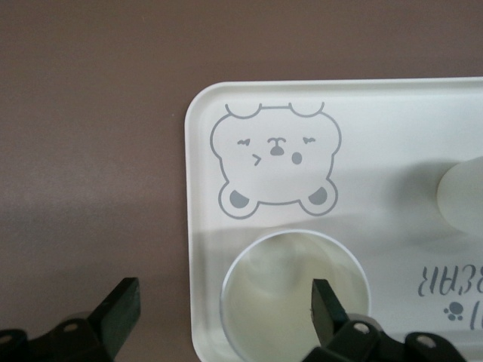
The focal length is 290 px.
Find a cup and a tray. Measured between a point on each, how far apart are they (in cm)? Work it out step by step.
Cup: at (266, 298), depth: about 22.0 cm
Tray: at (359, 186), depth: about 23.2 cm
Gap across the image: about 11.3 cm
Depth gap = 23.2 - 22.0 = 1.2 cm
Total distance = sqrt(gap across the image^2 + depth gap^2) = sqrt(11.3^2 + 1.2^2) = 11.4 cm
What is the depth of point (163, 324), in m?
0.227
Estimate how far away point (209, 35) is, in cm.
23.3
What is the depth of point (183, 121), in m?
0.231
